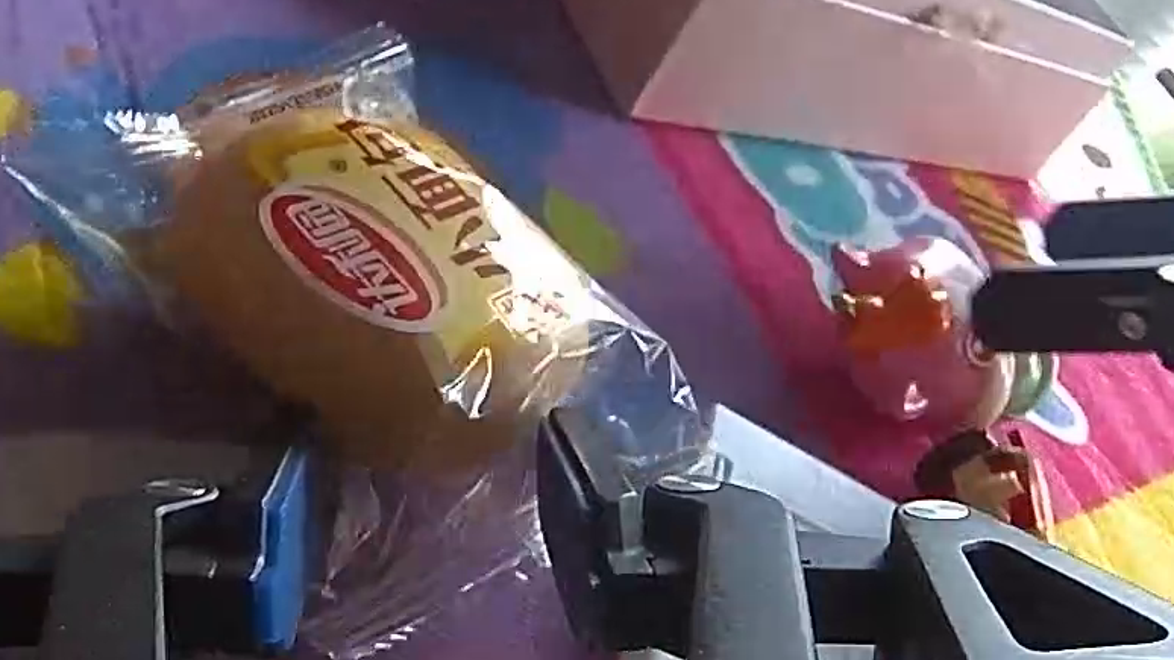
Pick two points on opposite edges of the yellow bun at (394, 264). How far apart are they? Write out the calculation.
Real span ≈ 3.8 cm
Edge pixels: (278, 390), (476, 176)
Span in the image = sqrt((476 - 278)^2 + (390 - 176)^2) = 292 px
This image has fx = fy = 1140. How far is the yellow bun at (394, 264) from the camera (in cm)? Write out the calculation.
Distance = focal length * real span / span in the image = 1140 * 3.8 / 292 = 14.8 cm
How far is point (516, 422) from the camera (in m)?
0.136
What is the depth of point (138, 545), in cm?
8.8
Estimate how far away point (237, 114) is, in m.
0.151
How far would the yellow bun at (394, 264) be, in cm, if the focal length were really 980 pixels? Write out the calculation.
Distance = focal length * real span / span in the image = 980 * 3.8 / 292 = 12.8 cm
